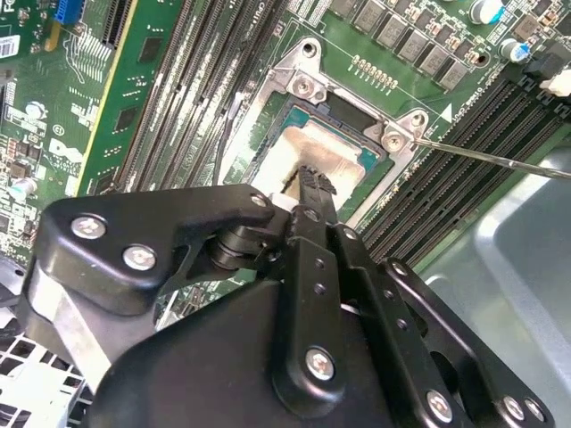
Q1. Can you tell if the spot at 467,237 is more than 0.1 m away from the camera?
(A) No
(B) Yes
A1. (B)

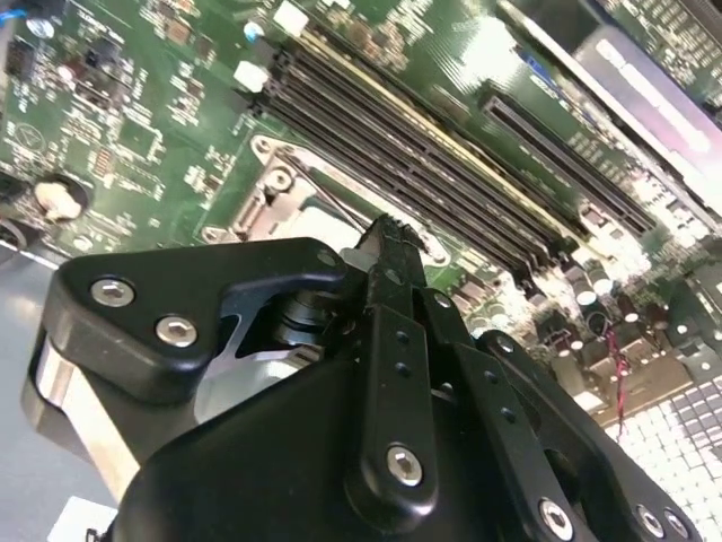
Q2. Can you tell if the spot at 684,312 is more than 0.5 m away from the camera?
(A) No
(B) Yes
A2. (A)

